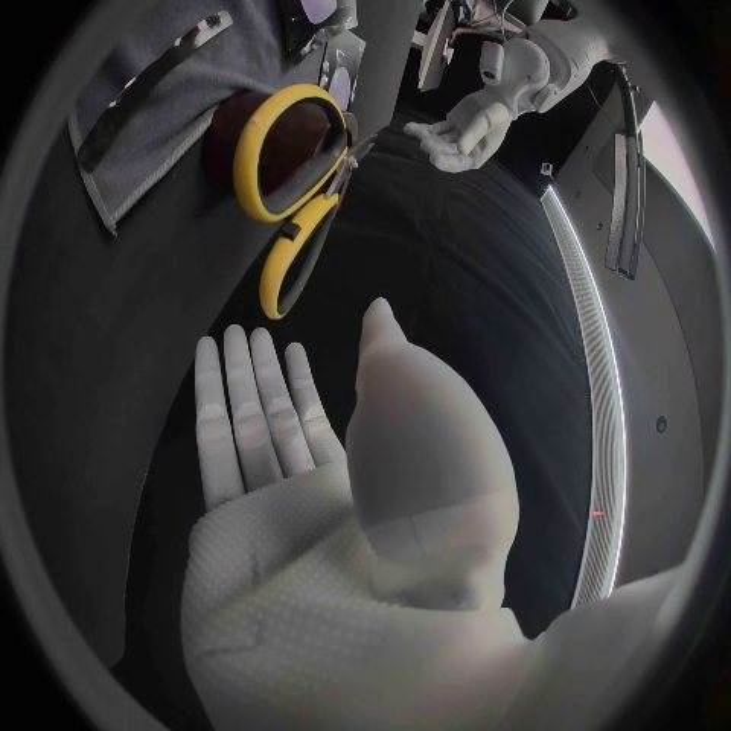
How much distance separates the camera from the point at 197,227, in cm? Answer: Its depth is about 14 centimetres.
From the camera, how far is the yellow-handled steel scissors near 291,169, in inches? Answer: 4 inches or so.
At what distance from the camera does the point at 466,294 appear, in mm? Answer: I'd say 816 millimetres.
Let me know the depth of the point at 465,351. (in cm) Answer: 73 centimetres.
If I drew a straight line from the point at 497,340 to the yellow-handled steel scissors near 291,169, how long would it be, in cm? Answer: About 93 centimetres, straight-line.
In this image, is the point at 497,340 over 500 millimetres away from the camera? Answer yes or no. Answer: Yes.
